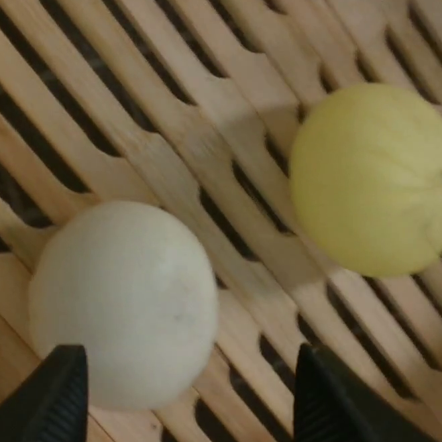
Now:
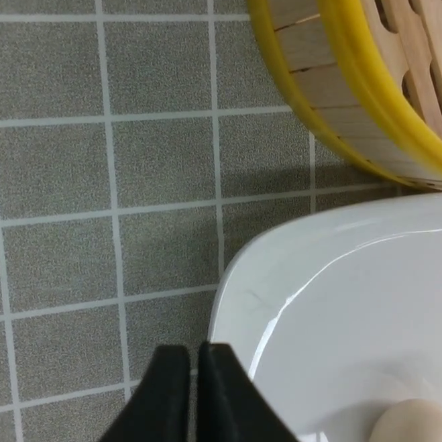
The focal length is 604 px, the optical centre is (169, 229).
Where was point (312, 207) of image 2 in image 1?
out of view
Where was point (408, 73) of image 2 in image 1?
[194, 397]
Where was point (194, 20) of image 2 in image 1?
out of view
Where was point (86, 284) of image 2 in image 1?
out of view
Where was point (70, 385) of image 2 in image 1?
out of view
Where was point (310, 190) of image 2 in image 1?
out of view
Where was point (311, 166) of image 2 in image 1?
out of view
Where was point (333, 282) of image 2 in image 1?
out of view
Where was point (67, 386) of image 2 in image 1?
out of view
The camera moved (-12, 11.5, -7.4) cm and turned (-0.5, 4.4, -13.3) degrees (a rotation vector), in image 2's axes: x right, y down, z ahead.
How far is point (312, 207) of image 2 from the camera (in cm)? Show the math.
Same point in image 1: out of view, so can't triangulate
Estimated depth ≈ 28.8 cm
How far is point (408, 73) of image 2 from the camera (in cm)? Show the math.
Same point in image 1: (194, 397)
Lens distortion: small
With the camera's turn undone = (194, 397) rotated by (0.5, -4.4, 13.3) degrees = (109, 388)
Disparity in y = 388 − 73 = 315 px
Pixels from centre = 388 − 229 = 159 px
Depth = (focal length × move down − pixels from centre × move ahead) / disparity = (604 × 11.5 − 159 × (-7.4)) / 315 = (6946 − (-1176.6)) / 315 = 8122.6 / 315 = 25.8 cm
